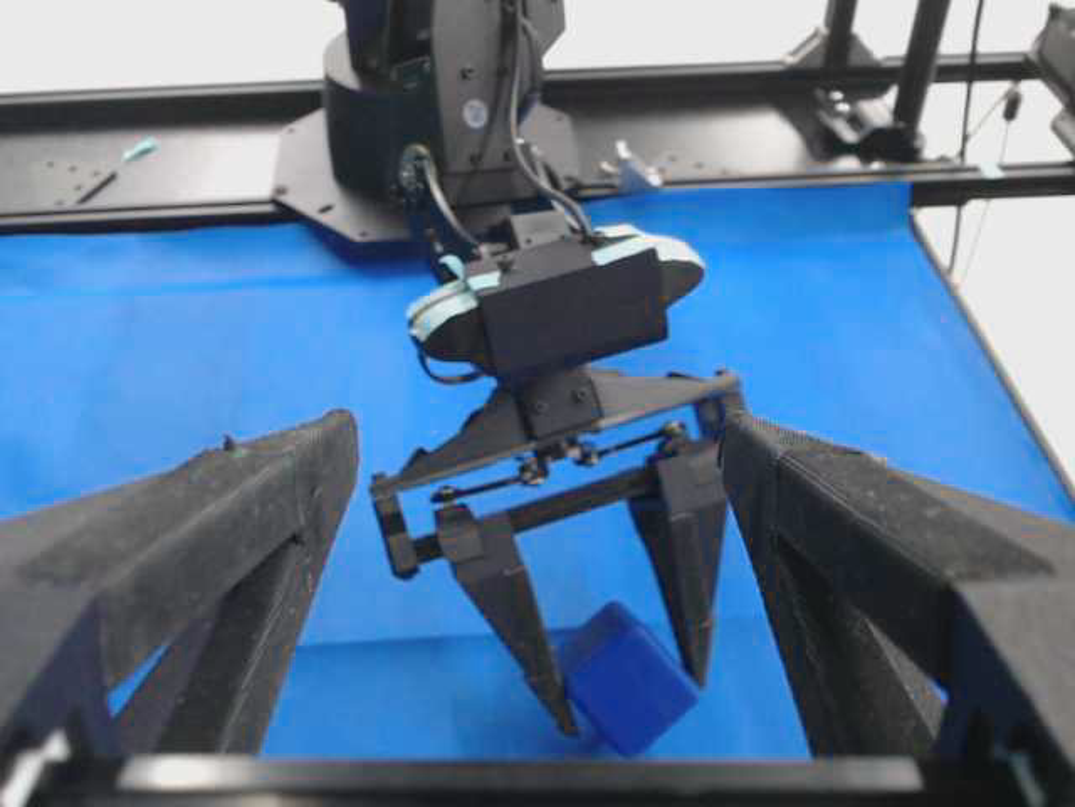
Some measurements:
Q1. How wide is the block, for grasping purposes?
A1. ~5.0 cm

